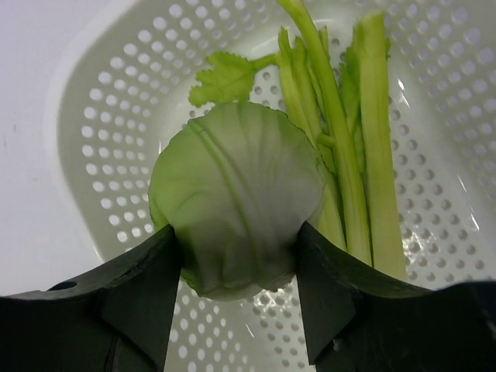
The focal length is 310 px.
### how much do we shift the wrist sideways to center the fingers on the white basket @ (118, 102)
In centimeters, please.
left by 7.9 cm

### Advance the TCP 20 cm along its approach direction: would it remain short of the white basket @ (118, 102)? Yes or no?
no

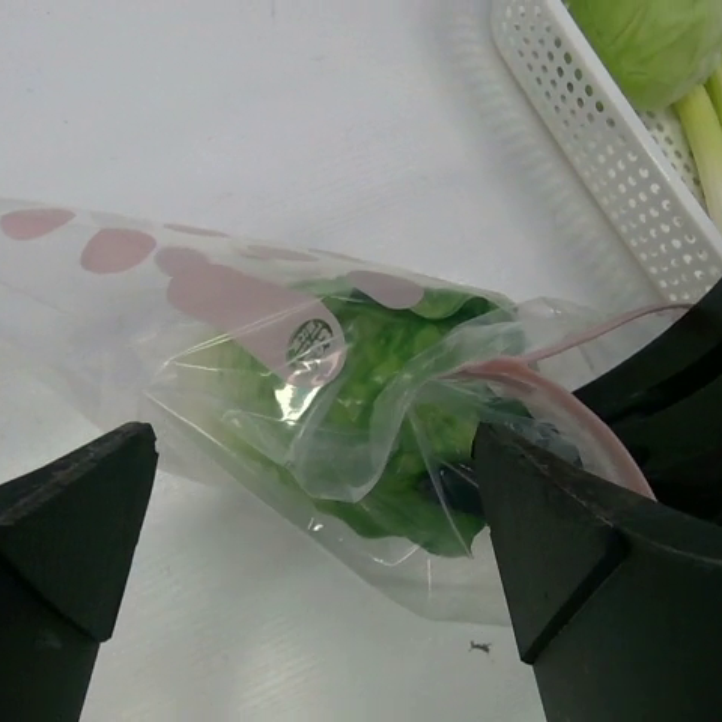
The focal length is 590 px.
### how much do we shift the wrist sideways to center the fingers on the white basket @ (630, 158)
In centimeters, please.
right by 17.8 cm

### Advance the TCP 10 cm along its approach direction: would it remain short of the white basket @ (630, 158)? Yes or no?
yes

